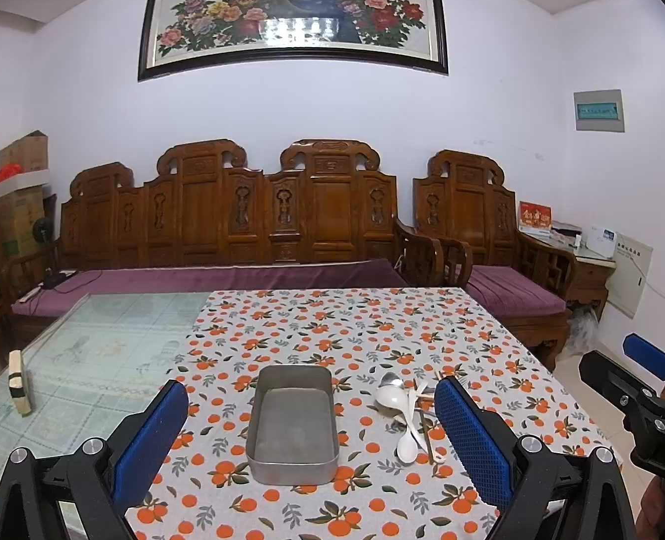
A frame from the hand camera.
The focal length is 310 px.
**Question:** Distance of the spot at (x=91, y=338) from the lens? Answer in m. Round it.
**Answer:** ~0.61 m

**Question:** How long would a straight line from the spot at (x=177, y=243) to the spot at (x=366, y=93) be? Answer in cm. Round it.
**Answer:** ~133 cm

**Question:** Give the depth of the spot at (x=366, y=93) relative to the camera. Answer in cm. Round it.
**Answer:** ~148 cm

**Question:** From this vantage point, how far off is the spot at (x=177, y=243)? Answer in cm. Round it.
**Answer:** ~150 cm

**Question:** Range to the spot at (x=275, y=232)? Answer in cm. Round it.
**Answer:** ~155 cm

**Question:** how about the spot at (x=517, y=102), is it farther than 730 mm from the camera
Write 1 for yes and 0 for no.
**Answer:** 1

